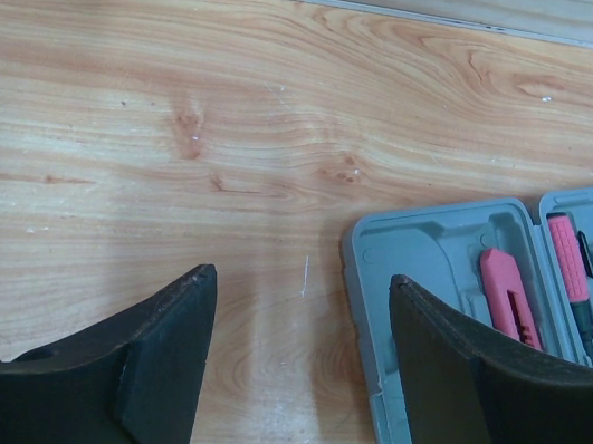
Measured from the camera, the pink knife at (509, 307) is 247 millimeters away.
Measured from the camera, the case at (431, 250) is 252 millimeters away.
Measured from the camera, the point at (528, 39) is 329 millimeters away.
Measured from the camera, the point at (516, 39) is 324 millimeters away.
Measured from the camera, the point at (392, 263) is 241 millimeters away.
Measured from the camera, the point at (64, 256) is 195 millimeters away.
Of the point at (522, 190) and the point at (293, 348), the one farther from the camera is the point at (522, 190).
